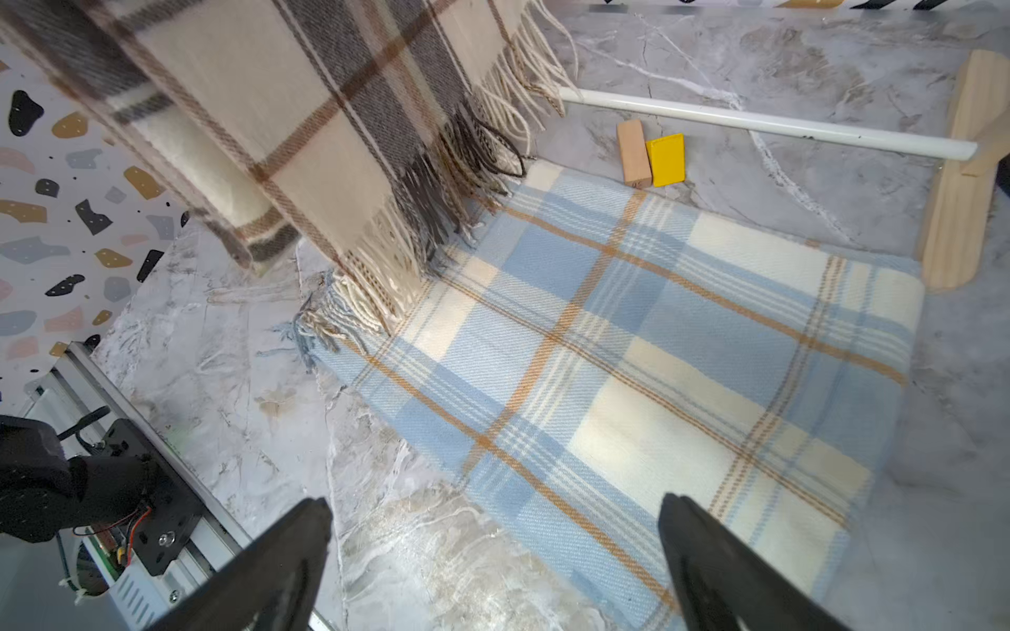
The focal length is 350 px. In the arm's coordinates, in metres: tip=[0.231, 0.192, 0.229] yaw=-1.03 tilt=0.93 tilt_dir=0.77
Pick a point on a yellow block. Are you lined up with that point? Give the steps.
Yellow block: at (664, 150)
Going straight down, the gripper lands at: (575, 498)
Gap right in the picture ≈ 0.109 m
Gap up in the picture ≈ 0.284 m
Picture right, in the arm's axes = (cos(yaw), sin(yaw)) = (cos(-1.03), sin(-1.03)) = (0.515, -0.857)
Picture up, in the arm's axes = (-sin(yaw), cos(yaw)) = (0.857, 0.515)
Move = gap right * picture right + gap up * picture up = 0.109 * (0.515, -0.857) + 0.284 * (0.857, 0.515) = (0.300, 0.053) m
Goal = tip + move = (0.231, 0.192) + (0.300, 0.053) = (0.531, 0.245) m
Distance to move = sqrt(0.300^2 + 0.053^2) = 0.305 m
Lined up (within 0.02 m)? 0.305 >= 0.02, so no
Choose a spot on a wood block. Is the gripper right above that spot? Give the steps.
Wood block: at (629, 130)
Going straight down, the gripper lands at: (575, 498)
Gap right in the picture ≈ 0.082 m
Gap up in the picture ≈ 0.325 m
Picture right, in the arm's axes = (cos(yaw), sin(yaw)) = (cos(-1.03), sin(-1.03)) = (0.515, -0.857)
Picture up, in the arm's axes = (-sin(yaw), cos(yaw)) = (0.857, 0.515)
Move = gap right * picture right + gap up * picture up = 0.082 * (0.515, -0.857) + 0.325 * (0.857, 0.515) = (0.321, 0.097) m
Goal = tip + move = (0.231, 0.192) + (0.321, 0.097) = (0.552, 0.289) m
Distance to move = sqrt(0.321^2 + 0.097^2) = 0.335 m
Lined up (within 0.02 m)? 0.335 >= 0.02, so no
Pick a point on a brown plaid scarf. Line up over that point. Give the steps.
Brown plaid scarf: at (324, 119)
Going straight down, the gripper lands at: (575, 498)
Gap right in the picture ≈ -0.142 m
Gap up in the picture ≈ 0.228 m
Picture right, in the arm's axes = (cos(yaw), sin(yaw)) = (cos(-1.03), sin(-1.03)) = (0.515, -0.857)
Picture up, in the arm's axes = (-sin(yaw), cos(yaw)) = (0.857, 0.515)
Move = gap right * picture right + gap up * picture up = -0.142 * (0.515, -0.857) + 0.228 * (0.857, 0.515) = (0.122, 0.239) m
Goal = tip + move = (0.231, 0.192) + (0.122, 0.239) = (0.353, 0.431) m
Distance to move = sqrt(0.122^2 + 0.239^2) = 0.268 m
Lined up to begin with (within 0.02 m)? 0.268 >= 0.02, so no
